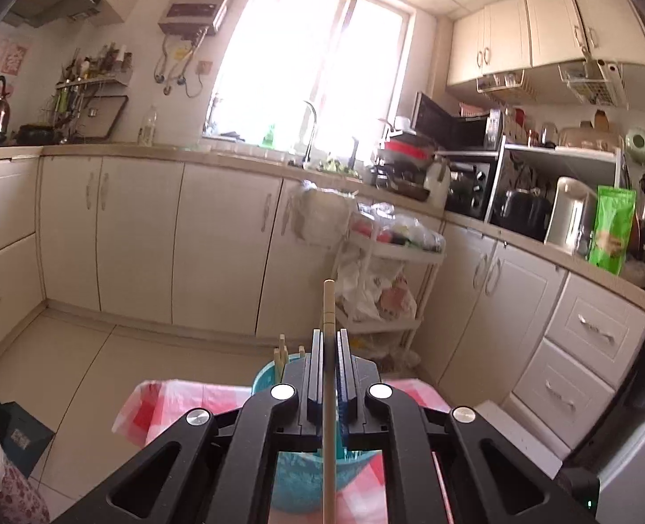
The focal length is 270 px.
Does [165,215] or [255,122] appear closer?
[165,215]

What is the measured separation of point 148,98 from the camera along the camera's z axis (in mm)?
1091

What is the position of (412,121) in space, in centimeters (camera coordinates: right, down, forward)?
(48.8, -77.5, 129.8)

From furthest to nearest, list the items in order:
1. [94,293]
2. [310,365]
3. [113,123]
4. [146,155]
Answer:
[113,123] → [94,293] → [146,155] → [310,365]

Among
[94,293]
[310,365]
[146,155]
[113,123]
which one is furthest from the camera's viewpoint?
[113,123]

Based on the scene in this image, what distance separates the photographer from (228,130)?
1.362 metres

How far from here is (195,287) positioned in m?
1.010

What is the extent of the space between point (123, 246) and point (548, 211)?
1.770m

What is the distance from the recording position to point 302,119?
4.761 feet

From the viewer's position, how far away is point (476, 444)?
0.162 feet

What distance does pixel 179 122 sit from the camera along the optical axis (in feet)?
3.949

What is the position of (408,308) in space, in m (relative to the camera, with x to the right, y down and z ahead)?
(0.344, 0.184, 1.041)

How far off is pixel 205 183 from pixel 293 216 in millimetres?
350

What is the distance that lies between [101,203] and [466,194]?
166.9 centimetres

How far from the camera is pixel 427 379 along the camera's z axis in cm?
110.9

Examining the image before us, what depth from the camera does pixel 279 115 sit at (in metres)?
1.410

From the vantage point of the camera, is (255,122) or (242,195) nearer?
(242,195)

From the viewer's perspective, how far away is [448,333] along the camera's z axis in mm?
1048

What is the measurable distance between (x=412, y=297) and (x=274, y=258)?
569 millimetres

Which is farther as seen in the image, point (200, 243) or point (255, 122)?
point (255, 122)

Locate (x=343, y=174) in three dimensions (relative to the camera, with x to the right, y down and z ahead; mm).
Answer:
(85, -365, 1095)

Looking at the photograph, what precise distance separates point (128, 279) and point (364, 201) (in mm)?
1024

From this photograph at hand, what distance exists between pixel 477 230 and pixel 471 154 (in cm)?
52.0
